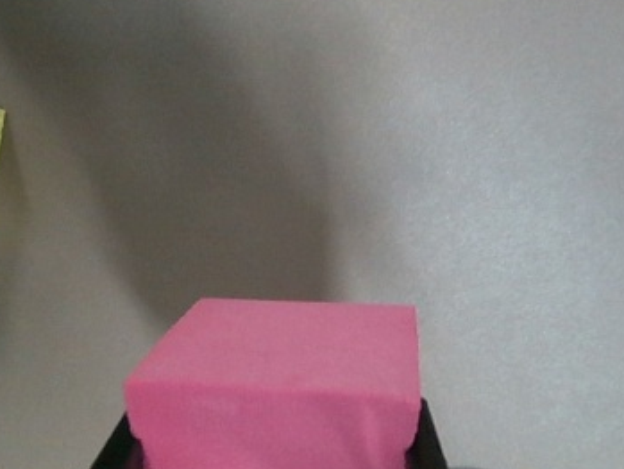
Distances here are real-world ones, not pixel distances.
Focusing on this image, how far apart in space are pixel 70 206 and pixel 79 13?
0.071 m

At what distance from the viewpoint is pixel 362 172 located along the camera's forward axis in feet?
0.829

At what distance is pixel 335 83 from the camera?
24.7 centimetres

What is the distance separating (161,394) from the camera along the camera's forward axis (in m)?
0.139

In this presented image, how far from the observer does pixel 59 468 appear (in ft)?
0.923

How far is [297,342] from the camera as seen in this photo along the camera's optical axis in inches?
6.21

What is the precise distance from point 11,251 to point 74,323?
0.036 metres

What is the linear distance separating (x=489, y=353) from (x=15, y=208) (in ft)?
0.612

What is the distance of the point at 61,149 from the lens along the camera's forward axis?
0.842ft

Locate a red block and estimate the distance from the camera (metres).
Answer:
(270, 451), 0.139 metres

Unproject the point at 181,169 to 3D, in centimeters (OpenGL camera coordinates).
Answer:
(-4.8, 2.4, -25.6)

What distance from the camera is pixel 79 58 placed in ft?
0.820

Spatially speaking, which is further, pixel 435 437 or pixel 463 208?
pixel 463 208

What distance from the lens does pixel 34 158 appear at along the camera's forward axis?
0.847 ft

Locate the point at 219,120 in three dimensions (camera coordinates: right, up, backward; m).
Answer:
(-0.034, 0.042, -0.252)

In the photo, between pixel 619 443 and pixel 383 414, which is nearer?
pixel 383 414

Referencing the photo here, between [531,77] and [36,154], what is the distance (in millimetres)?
184

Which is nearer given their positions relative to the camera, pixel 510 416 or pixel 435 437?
pixel 435 437
